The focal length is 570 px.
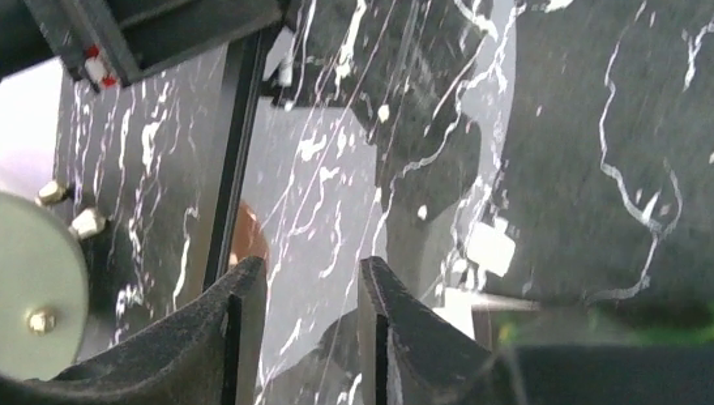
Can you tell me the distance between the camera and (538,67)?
0.197 metres

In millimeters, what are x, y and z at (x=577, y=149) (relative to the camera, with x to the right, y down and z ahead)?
(72, -17, 187)

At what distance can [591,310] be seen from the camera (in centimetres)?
18.1

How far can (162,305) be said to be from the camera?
42.5 cm

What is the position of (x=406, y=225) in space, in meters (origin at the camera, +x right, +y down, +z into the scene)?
(0.021, 0.010, 0.242)

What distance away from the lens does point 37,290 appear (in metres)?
0.465

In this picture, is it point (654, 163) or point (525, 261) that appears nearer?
point (654, 163)

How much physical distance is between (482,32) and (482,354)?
0.159 m

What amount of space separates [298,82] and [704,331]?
0.213 m

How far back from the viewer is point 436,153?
230mm

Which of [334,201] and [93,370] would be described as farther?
[334,201]

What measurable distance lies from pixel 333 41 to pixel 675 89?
0.159m

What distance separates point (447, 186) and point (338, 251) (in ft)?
0.238

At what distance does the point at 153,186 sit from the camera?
0.436m

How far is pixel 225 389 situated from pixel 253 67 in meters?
0.227

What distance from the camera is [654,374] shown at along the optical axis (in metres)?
0.034

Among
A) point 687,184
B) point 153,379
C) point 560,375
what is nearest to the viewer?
point 560,375

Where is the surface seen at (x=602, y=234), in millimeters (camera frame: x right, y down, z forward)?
(77, 10, 181)

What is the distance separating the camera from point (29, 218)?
1.481ft

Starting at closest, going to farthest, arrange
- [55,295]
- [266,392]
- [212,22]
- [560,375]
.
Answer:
[560,375] < [212,22] < [266,392] < [55,295]

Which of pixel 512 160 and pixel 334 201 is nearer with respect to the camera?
pixel 512 160

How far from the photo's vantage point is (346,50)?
0.883 ft

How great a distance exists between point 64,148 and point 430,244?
0.523m
